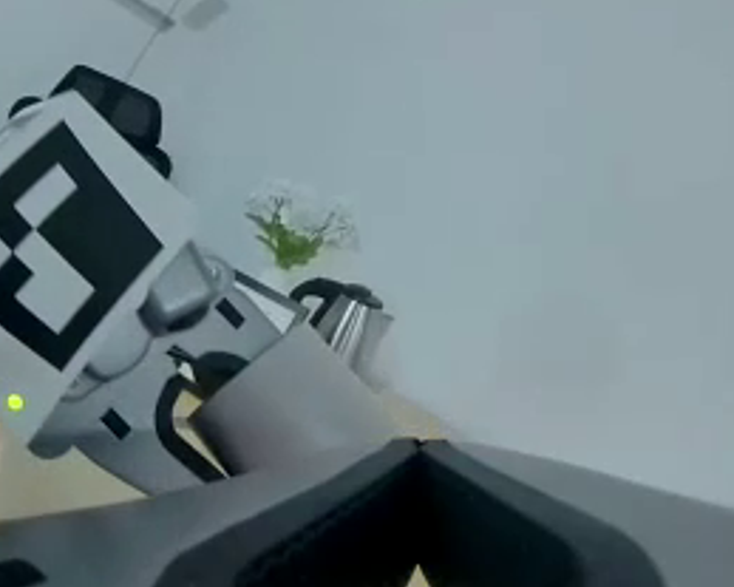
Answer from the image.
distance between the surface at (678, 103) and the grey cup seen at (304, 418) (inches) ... 40.0
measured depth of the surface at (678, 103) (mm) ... 744
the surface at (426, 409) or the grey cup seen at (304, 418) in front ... grey cup seen at (304, 418)
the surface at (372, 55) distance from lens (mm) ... 1143
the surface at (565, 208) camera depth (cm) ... 86.9
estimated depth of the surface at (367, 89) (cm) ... 114.4
